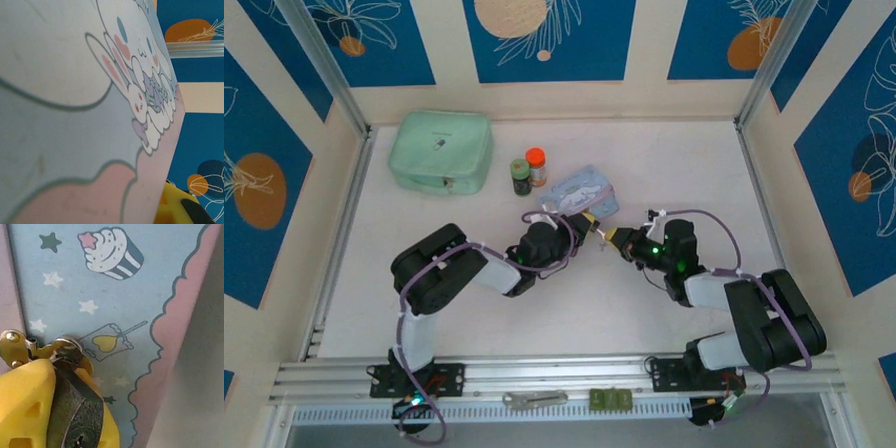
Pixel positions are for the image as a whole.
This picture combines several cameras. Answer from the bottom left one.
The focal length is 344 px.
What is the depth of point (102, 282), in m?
0.11
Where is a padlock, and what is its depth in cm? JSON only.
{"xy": [76, 425], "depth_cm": 11.1}
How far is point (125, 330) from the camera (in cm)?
12.7
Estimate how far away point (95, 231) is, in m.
0.10
